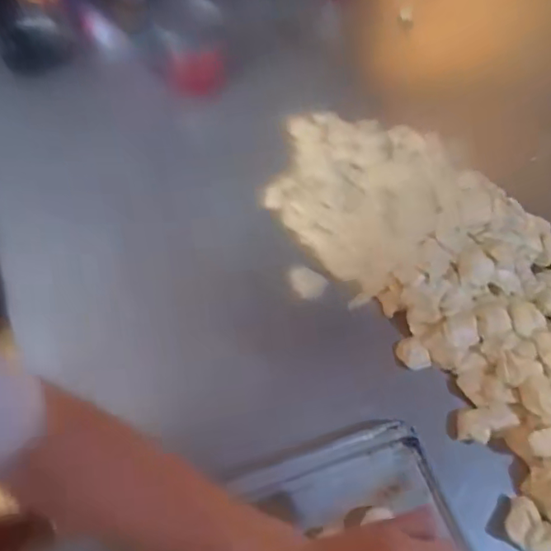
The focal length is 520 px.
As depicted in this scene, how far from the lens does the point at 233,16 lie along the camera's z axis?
3.793 feet

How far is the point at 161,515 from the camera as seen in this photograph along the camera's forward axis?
1.333 feet

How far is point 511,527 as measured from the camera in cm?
54.0

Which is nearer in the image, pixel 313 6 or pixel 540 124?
pixel 540 124

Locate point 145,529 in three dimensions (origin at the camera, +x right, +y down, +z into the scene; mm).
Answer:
(-101, 199, 411)

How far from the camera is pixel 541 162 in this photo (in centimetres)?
81.9

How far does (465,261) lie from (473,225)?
0.051 metres

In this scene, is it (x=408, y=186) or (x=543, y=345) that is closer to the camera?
(x=543, y=345)

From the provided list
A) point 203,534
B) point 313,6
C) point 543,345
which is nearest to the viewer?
point 203,534

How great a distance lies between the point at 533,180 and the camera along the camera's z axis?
0.838m

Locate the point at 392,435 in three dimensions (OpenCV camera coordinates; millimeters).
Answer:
(130, 177, 565)

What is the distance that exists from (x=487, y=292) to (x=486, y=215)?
101mm

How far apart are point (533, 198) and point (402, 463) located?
54.0 cm

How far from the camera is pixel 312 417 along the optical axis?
67.8 cm

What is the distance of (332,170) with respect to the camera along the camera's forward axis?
738 mm

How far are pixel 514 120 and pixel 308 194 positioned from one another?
343 millimetres

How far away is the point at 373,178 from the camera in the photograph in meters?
0.723

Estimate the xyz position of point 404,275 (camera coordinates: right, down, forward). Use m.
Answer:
(0.166, 0.001, 0.656)

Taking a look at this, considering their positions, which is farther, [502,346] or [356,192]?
[356,192]

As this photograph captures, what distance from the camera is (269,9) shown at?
3.752 ft

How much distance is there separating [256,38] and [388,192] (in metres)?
0.640

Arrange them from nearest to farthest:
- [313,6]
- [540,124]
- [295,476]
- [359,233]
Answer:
[295,476]
[359,233]
[540,124]
[313,6]

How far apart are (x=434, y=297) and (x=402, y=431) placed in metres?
0.166
